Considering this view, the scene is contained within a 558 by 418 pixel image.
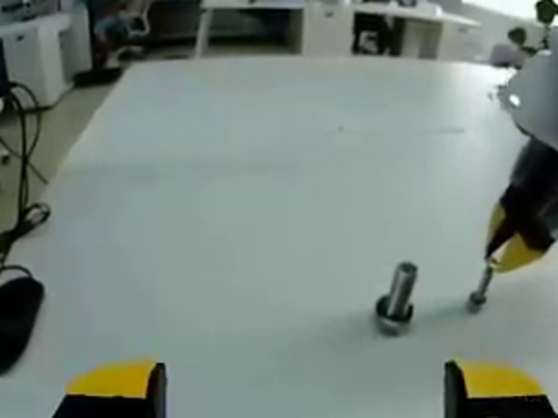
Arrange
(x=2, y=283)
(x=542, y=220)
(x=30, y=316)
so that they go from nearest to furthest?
(x=542, y=220) < (x=30, y=316) < (x=2, y=283)

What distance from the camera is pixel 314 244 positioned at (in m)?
0.433

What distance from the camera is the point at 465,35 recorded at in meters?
3.140

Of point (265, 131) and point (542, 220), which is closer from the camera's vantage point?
point (542, 220)

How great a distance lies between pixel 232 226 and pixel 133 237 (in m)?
0.120

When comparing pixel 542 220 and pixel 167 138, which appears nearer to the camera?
pixel 542 220

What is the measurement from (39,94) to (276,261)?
3359 mm

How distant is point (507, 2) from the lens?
2945 mm

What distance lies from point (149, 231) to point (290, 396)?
0.852 ft

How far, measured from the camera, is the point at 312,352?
1.039ft

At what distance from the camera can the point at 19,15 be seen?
401.4cm

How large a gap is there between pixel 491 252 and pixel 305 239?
0.205 meters

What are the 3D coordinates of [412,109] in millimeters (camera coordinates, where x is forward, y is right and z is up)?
(795, 290, 217)

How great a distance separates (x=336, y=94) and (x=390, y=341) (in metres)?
0.655

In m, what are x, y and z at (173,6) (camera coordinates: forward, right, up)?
(4.329, -1.367, 2.548)

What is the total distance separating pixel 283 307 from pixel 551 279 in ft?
1.033

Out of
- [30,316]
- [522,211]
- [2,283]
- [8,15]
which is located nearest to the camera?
[522,211]

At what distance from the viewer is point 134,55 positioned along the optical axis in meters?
4.010

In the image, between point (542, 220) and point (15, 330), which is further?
point (15, 330)

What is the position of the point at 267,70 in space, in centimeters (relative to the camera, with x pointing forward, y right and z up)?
(101.5, -3.5, 37.7)

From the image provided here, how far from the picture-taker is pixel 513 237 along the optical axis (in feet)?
0.934

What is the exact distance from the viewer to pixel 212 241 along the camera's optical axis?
1.425 ft

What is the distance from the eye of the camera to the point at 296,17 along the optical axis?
10.269ft
